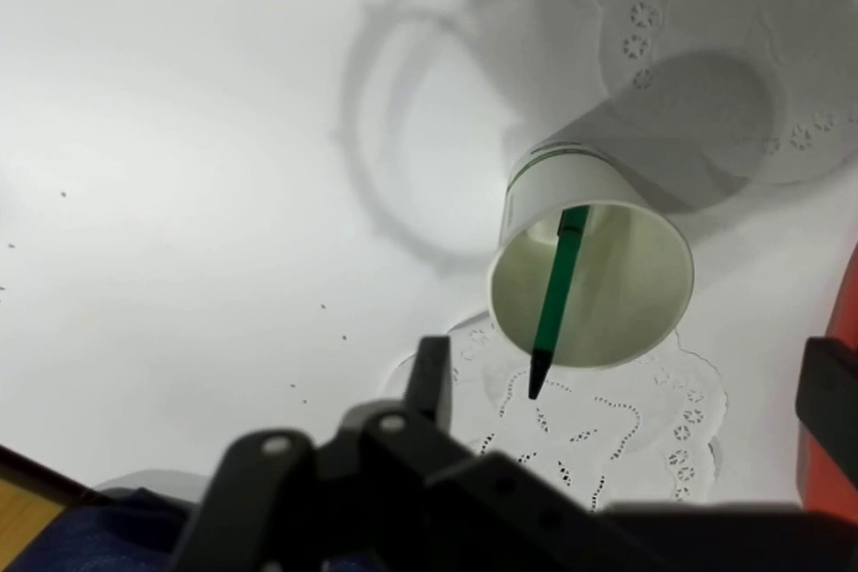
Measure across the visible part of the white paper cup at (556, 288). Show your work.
Real span ≈ 7.9 cm
Opposite edges: (507, 339), (643, 199)
Span in pixels = √((643 - 507)² + (339 - 199)²) = 195 px
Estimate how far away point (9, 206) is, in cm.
35.3
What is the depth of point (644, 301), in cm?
29.2
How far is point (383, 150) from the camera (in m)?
0.348
